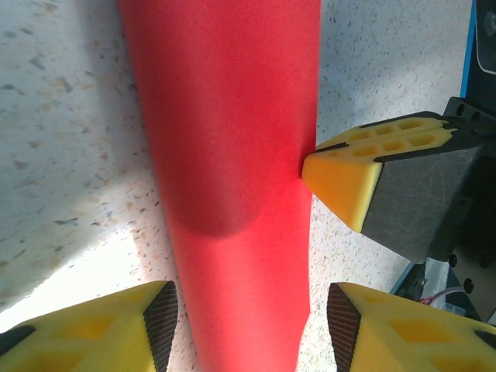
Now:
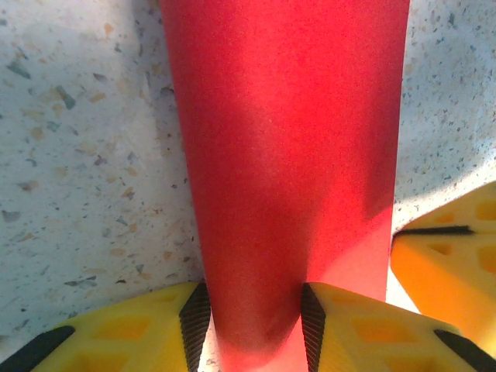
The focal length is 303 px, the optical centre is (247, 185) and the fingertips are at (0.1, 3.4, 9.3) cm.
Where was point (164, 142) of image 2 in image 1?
[129, 121]
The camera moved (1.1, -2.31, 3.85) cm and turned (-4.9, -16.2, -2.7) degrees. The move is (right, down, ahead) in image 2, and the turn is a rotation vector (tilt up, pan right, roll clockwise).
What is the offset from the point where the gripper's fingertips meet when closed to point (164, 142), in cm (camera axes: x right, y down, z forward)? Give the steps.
Match in image 1: (129, 121)
Lens distortion: small
With the camera's turn undone = (129, 121) rotated by (4.9, 16.2, 2.7) degrees = (222, 95)
Parallax in x = 222 − 164 = 58 px
Pixels from centre = 222 − 247 = -25 px
Depth = (focal length × move right − pixels from centre × move ahead) ÷ parallax = (303 × 1.1 − (-25) × 3.85) ÷ 58 = (333.3 − (-96.25)) ÷ 58 = 429.55 ÷ 58 = 7.4 cm
Right of the camera = (x − centre x) × depth ÷ focal length = (164 − 247) × 7.4 ÷ 303 = -2.0 cm
Down from the camera = (y − centre y) × depth ÷ focal length = (142 − 185) × 7.4 ÷ 303 = -1.1 cm
Offset = (right, down, depth) − fingertips = (-2.0, -1.1, 7.4) − (0.1, 3.4, 9.3) = (-2.1, -4.5, -1.9) cm
Would closing now pinch that exact spot? no
